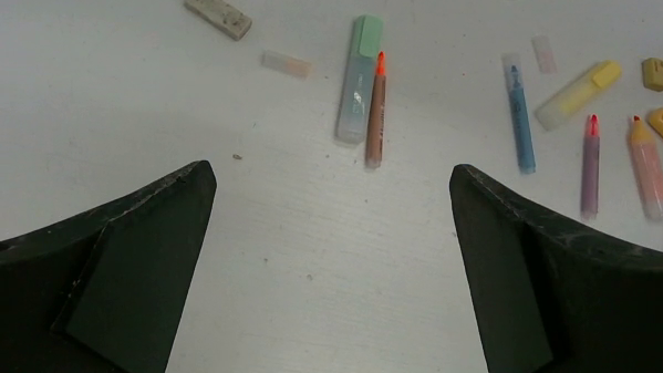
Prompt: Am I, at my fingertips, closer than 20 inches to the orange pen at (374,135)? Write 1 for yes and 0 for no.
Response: 1

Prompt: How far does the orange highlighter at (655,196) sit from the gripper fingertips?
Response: 15.9 inches away.

